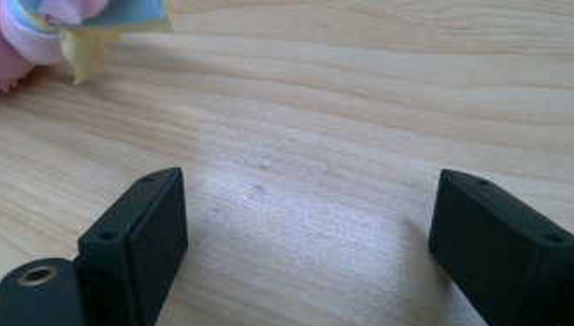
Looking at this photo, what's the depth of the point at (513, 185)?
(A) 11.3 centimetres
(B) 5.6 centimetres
A

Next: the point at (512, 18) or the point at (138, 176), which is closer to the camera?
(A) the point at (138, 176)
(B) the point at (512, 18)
A

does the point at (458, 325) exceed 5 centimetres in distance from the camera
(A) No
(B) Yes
B

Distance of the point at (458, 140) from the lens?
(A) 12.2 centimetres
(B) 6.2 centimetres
A

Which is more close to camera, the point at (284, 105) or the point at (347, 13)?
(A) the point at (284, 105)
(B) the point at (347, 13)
A

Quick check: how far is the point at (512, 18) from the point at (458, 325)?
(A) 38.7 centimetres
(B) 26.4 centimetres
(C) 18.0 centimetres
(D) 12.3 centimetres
D

